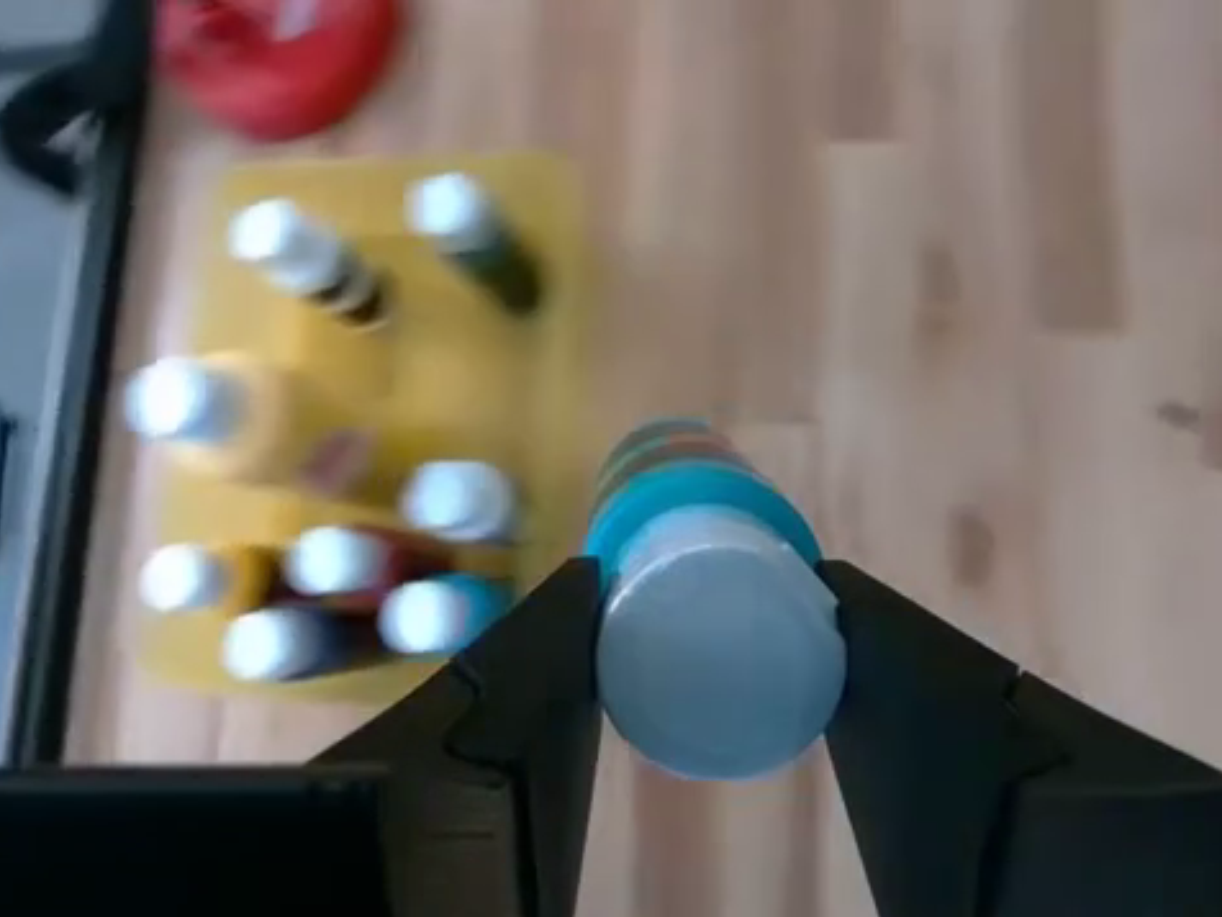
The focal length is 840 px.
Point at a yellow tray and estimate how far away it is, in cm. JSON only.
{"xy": [548, 371], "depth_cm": 43.2}
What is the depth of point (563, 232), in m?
0.430
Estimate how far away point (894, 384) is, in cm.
39.6
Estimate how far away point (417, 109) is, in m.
0.472
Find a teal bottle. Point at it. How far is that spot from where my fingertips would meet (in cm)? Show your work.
Where the fingertips would meet: pixel (711, 614), depth ≈ 11.0 cm
Teal bottle: pixel (712, 617), depth ≈ 8.8 cm
Forward = object depth - fingertip depth = 8.8 - 11.0 = -2.2 cm
Right of the fingertips ≈ -0.2 cm
Down from the fingertips ≈ -0.3 cm
Distance = √(forward² + right² + down²) = √((-2.2)² + (-0.2)² + (-0.3)²) = 2.2 cm
